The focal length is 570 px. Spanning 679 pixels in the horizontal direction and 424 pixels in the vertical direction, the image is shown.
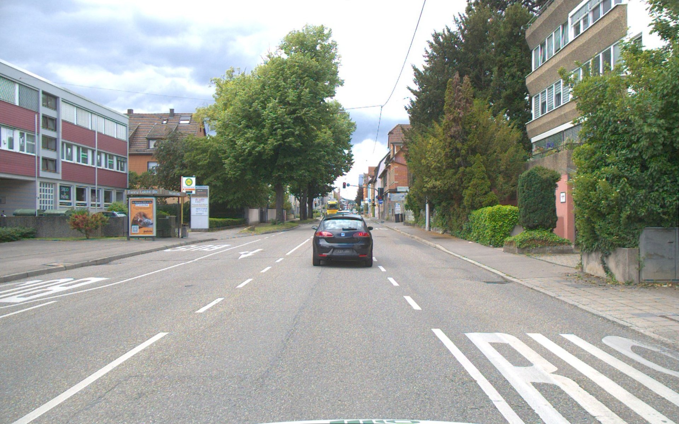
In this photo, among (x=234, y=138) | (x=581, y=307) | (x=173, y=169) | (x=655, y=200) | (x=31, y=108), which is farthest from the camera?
(x=173, y=169)

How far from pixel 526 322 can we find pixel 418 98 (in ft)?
96.6

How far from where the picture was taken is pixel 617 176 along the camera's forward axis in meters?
11.7

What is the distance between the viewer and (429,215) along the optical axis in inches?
1578

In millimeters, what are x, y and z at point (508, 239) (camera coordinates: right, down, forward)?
(6027, 1068, 21044)

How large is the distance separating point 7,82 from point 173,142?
20545mm

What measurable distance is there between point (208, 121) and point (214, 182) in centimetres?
949

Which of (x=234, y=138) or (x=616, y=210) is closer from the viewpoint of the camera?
(x=616, y=210)

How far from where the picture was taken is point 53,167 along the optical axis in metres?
43.8

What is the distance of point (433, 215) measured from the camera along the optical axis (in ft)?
133

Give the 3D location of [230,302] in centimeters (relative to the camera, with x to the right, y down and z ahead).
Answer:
(-193, 152, 964)

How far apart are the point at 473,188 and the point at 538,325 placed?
1996 centimetres

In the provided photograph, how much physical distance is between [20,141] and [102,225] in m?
12.8

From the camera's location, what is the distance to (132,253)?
22.6 metres

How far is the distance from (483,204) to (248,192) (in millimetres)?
32012

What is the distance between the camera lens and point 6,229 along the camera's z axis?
32274 mm

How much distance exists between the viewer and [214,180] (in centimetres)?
5365

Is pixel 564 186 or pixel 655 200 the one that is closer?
pixel 655 200

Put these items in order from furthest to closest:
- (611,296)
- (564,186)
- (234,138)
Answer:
1. (234,138)
2. (564,186)
3. (611,296)

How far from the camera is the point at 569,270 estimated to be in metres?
14.6

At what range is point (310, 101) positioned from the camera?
4894cm

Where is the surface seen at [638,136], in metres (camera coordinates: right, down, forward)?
(5.76, -1.35, 11.20)

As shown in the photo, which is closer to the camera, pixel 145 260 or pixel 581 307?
pixel 581 307
